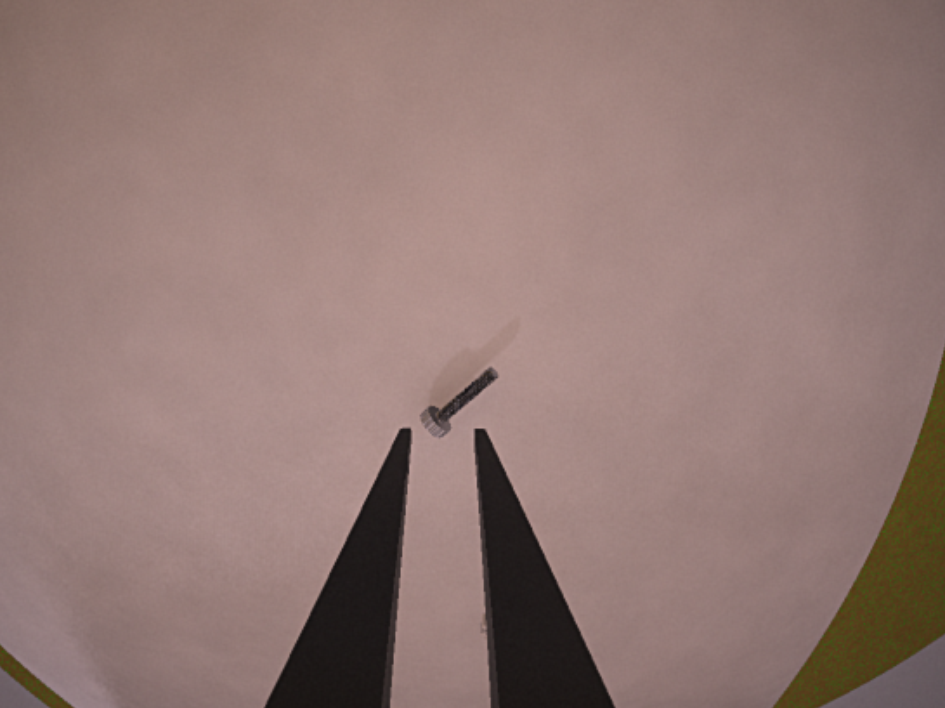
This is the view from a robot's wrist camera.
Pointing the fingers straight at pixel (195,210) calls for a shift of 4.0 in to the left and 2.4 in up.
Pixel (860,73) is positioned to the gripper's right.
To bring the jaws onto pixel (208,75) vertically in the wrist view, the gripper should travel 4.6 in up.
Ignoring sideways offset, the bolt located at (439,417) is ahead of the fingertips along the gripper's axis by 2.2 in.
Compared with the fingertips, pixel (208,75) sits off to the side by 3.6 in to the left.
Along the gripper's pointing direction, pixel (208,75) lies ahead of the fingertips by 2.3 in.
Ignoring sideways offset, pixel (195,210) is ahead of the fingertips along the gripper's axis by 2.4 in.
